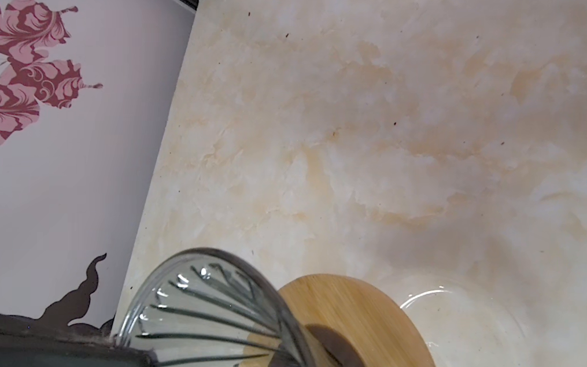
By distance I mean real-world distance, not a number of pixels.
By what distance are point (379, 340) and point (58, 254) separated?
1.898 feet

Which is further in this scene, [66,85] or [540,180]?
[66,85]

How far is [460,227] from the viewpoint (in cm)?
24.3

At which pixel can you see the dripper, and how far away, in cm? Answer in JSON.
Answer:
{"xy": [198, 360], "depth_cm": 14.5}

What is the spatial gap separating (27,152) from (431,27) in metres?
0.52

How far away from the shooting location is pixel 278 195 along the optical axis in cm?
37.8

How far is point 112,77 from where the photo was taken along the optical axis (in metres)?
0.60

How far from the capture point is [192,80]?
55.7 cm

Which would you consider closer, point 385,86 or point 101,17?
point 385,86

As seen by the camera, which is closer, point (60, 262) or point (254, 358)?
point (254, 358)

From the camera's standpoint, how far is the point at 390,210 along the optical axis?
28.4 cm

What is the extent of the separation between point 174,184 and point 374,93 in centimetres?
31.4

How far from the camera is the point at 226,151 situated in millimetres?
459

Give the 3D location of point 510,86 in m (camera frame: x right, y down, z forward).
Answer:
(0.140, -0.058, 0.241)

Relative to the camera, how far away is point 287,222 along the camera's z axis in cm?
36.1

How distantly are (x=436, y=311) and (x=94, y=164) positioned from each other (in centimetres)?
53.0

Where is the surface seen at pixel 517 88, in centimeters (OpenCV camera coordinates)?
(14.3, -5.6, 23.7)

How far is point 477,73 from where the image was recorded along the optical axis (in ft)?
0.85
